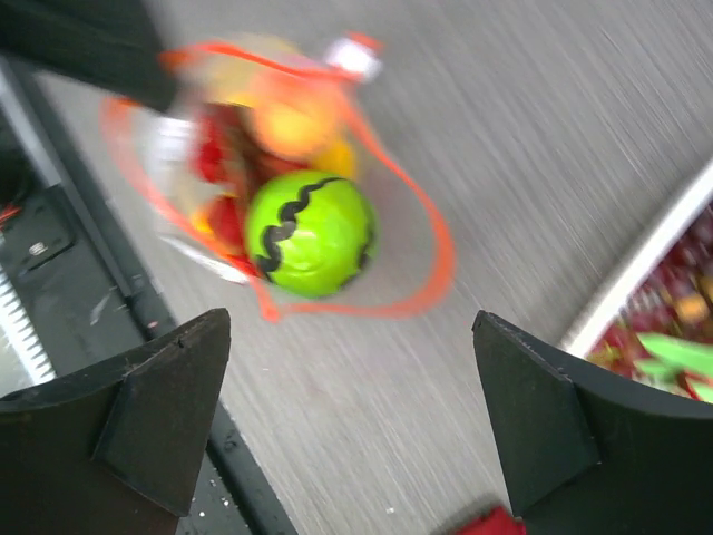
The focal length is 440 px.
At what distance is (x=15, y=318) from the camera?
47.1 cm

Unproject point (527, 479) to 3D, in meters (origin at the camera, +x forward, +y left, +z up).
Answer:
(0.102, -0.040, -0.050)

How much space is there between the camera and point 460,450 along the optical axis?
44.2cm

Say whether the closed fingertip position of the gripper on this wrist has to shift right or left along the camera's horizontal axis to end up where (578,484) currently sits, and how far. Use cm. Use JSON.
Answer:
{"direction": "right", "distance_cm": 4.3}

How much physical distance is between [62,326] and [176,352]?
0.46 meters

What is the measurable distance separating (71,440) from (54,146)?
53.3 centimetres

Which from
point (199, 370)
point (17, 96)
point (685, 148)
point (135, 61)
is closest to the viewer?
point (199, 370)

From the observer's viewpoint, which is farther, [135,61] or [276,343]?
[276,343]

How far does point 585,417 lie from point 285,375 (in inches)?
15.91

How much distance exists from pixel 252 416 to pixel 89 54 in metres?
0.37

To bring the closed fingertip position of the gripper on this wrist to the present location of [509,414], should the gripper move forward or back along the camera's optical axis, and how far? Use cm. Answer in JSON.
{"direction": "back", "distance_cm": 3.5}

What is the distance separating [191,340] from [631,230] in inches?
18.05

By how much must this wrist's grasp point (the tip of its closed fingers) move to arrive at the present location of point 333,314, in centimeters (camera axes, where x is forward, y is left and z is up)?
(30.3, 2.3, -3.1)

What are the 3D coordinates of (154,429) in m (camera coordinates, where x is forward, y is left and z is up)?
(0.094, 0.044, -0.035)

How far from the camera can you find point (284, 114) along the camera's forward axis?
263mm

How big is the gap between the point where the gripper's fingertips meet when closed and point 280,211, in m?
0.12

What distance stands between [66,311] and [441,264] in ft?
1.33

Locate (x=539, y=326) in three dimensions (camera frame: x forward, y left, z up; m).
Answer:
(0.440, -0.184, -0.060)

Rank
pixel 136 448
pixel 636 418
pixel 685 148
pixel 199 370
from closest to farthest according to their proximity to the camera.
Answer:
pixel 636 418 < pixel 136 448 < pixel 199 370 < pixel 685 148

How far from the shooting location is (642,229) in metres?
0.44

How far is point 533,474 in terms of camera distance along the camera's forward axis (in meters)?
0.10

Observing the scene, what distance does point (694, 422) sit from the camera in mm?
52

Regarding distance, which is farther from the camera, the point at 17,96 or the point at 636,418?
the point at 17,96

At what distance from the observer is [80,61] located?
16.7 cm

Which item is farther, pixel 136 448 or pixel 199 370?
pixel 199 370

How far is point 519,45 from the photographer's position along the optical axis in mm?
450

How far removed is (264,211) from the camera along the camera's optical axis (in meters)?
0.26
